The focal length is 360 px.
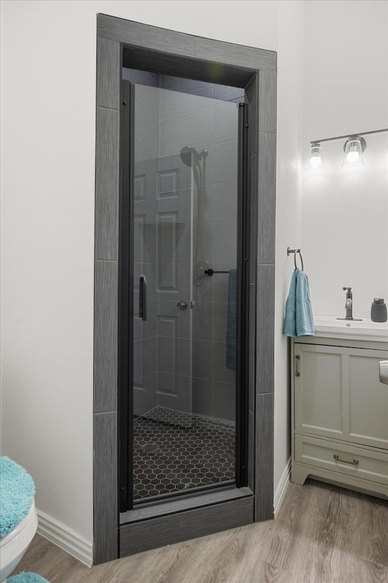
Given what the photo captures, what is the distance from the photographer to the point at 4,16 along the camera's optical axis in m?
1.60

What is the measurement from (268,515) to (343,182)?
6.41ft

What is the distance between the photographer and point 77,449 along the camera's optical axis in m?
1.47

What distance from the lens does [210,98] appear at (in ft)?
5.72

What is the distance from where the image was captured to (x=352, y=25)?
89.4 inches

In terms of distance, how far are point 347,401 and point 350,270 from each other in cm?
83

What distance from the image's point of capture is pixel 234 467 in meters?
1.76

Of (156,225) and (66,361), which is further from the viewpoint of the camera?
(156,225)

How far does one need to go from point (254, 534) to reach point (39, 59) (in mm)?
2243

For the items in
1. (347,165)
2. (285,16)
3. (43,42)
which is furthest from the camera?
(347,165)

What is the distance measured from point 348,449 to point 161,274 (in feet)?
4.42

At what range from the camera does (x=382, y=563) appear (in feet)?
4.87

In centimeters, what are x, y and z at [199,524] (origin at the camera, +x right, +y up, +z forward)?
(2, -103, 161)

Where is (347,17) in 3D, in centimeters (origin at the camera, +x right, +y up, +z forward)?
(97, 172, 228)

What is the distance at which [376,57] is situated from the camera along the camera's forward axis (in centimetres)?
222

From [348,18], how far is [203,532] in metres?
3.01

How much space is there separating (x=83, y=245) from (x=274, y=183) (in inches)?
36.6

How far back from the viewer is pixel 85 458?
1452 mm

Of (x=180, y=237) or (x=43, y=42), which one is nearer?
(x=43, y=42)

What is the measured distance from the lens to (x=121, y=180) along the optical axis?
1501mm

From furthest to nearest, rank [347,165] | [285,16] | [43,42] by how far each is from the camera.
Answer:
[347,165], [285,16], [43,42]

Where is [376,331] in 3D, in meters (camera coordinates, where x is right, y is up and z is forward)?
(0.92, -0.20, 1.83)

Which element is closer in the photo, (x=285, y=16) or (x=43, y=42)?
(x=43, y=42)
